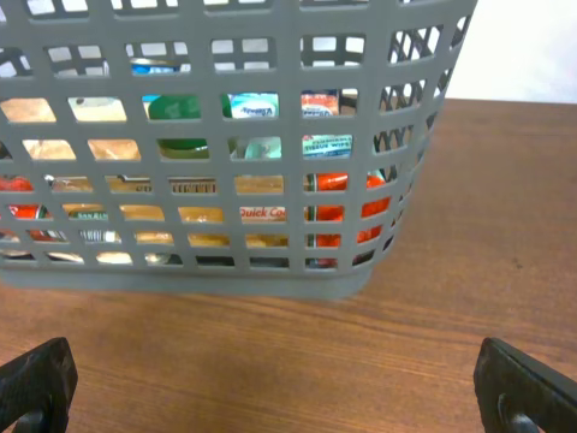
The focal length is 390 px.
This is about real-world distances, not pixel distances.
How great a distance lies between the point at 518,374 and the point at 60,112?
0.673ft

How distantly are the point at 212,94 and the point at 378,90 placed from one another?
0.073 meters

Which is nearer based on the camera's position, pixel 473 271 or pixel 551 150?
pixel 473 271

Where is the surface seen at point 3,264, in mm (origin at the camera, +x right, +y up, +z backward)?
(-217, -36, -287)

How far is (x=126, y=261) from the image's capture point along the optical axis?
276mm

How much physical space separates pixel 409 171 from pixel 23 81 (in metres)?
0.195

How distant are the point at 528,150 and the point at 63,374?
0.503 meters

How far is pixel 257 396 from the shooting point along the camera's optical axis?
0.800 feet

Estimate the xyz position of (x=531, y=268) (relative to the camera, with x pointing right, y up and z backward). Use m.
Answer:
(0.195, -0.042, -0.317)

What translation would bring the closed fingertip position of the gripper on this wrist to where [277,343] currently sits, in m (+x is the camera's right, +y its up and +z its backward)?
(-0.005, -0.054, -0.178)

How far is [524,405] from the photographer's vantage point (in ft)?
0.257

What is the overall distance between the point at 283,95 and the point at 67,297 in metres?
0.252

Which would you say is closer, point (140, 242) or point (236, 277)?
point (140, 242)

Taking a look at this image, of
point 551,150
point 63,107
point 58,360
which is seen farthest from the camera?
point 551,150

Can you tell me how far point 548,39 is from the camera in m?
0.504

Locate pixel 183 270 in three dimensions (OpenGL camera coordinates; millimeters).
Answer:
(-75, -38, -276)

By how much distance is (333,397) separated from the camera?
24.2cm

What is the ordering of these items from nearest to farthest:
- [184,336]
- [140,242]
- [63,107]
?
[63,107], [140,242], [184,336]

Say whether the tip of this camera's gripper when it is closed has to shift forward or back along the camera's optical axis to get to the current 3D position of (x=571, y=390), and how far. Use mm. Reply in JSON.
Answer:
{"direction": "back", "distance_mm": 25}

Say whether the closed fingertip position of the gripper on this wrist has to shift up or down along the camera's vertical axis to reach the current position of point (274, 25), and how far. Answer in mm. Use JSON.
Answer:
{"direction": "up", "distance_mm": 108}

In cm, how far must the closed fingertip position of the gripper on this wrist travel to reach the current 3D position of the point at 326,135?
11.8

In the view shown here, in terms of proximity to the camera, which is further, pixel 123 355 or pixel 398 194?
pixel 123 355

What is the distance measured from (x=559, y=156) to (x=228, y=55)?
380 millimetres

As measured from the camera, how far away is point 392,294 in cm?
30.2

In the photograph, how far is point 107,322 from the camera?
28.9 centimetres

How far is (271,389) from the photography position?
0.813ft

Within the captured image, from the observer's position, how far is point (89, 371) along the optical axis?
0.259 m
